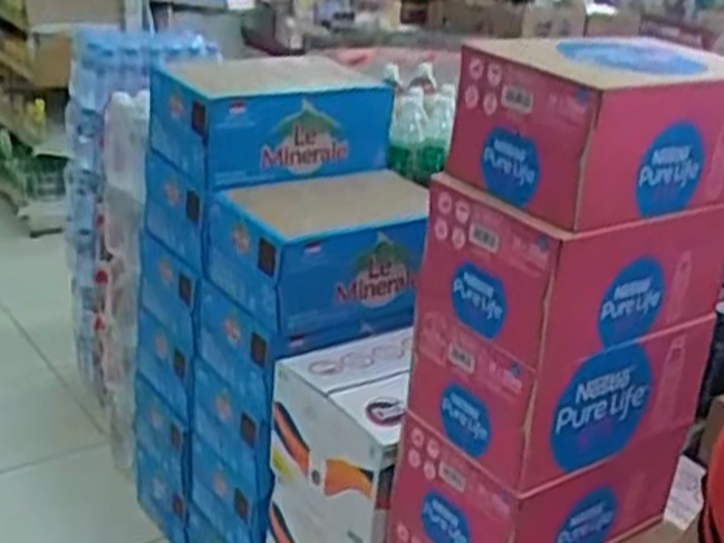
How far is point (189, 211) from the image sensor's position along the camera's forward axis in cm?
200.2

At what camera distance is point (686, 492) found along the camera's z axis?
1765 mm

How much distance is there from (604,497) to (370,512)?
376 mm

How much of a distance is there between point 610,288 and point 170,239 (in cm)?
115.5

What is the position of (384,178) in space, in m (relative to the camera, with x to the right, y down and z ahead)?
(0.048, -0.200, 2.121)

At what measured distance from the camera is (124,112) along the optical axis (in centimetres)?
238.2

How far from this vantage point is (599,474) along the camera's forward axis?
1408 millimetres

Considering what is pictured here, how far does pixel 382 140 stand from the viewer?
2189 mm

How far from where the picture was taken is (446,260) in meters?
1.38

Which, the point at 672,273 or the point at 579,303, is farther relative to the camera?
the point at 672,273

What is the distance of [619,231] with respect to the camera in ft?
4.08

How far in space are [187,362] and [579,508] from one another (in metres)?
0.93

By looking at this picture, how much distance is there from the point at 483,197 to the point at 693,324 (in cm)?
40.0

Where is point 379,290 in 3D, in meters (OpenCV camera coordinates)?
(0.034, 0.035, 1.852)

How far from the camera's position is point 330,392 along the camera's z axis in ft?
5.43

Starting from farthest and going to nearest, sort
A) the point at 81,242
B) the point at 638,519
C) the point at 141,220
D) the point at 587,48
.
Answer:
1. the point at 81,242
2. the point at 141,220
3. the point at 638,519
4. the point at 587,48

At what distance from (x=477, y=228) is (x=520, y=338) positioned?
6.16 inches

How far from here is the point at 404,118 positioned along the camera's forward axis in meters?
2.35

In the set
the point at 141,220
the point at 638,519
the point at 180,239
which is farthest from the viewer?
the point at 141,220

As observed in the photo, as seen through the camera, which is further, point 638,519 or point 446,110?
point 446,110

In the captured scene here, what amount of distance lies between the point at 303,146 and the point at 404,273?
1.211ft

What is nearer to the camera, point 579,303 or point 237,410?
point 579,303

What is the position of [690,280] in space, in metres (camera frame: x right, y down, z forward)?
(0.474, 0.013, 1.395)
